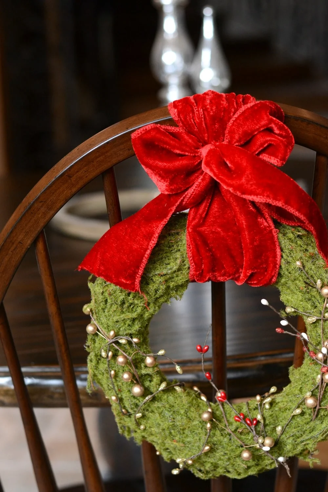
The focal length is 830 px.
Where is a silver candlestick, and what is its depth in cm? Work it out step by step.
Position in the image: (210, 59)
Endpoints: (208, 6), (211, 88)
Span in pixels = sqrt((211 - 208)^2 + (88 - 6)^2) = 82 px
True span: about 16.6 cm
Distance = focal length * true span / span in pixels = 830 * 16.6 / 82 = 168.0 cm
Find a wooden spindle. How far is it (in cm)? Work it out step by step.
Position in the image: (112, 196)
Endpoints: (108, 169), (114, 224)
Span in pixels = sqrt((114 - 108)^2 + (224 - 169)^2) = 55 px
True span: about 5.0 cm
Distance = focal length * true span / span in pixels = 830 * 5.0 / 55 = 75.5 cm
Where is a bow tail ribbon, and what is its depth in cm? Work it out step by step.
Position in the image: (131, 243)
Endpoints: (101, 276), (179, 193)
Span in pixels = sqrt((179 - 101)^2 + (276 - 193)^2) = 114 px
True span: about 10.0 cm
Distance = focal length * true span / span in pixels = 830 * 10.0 / 114 = 72.8 cm
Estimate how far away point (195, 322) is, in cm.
105.4
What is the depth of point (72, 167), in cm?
72.5
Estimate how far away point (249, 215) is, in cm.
71.6
